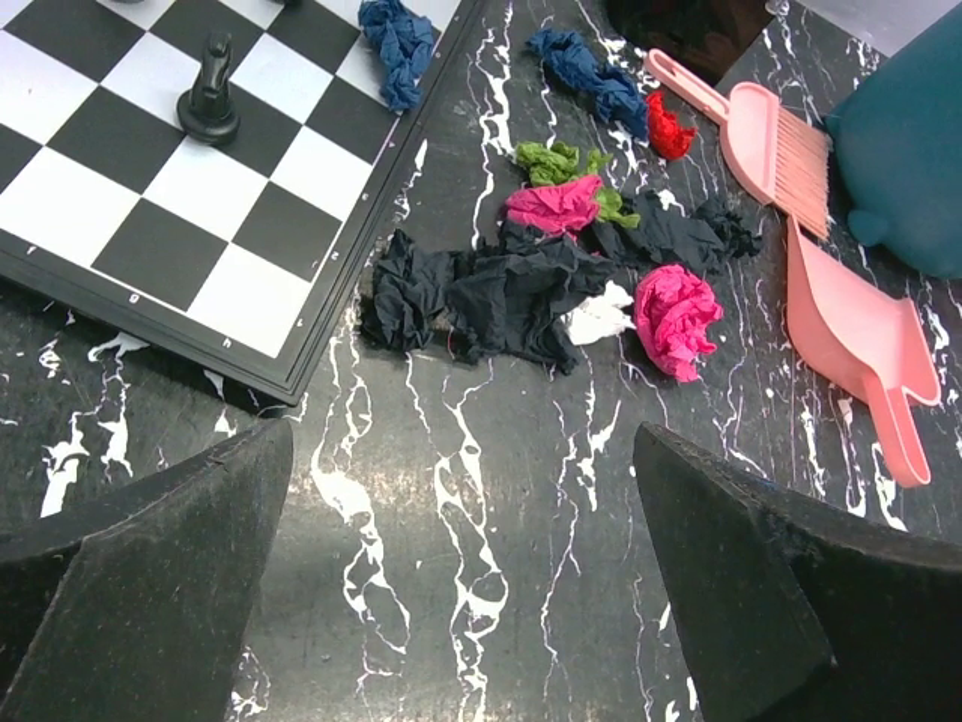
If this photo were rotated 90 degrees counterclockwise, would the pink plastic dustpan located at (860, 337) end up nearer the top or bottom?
top
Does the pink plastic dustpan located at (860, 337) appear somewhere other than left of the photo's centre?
yes
